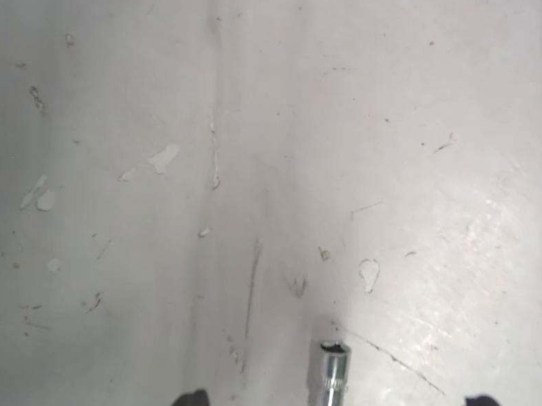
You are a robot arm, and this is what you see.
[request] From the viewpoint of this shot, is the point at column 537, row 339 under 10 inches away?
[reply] yes
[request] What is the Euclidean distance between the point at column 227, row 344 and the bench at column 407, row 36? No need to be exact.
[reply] around 4 inches
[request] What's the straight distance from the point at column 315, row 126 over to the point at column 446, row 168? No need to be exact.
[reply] around 2 inches
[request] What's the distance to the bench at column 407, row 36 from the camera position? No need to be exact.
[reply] around 6 inches
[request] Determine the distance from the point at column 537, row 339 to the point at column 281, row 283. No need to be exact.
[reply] around 4 inches
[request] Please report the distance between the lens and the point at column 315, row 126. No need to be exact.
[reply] around 6 inches
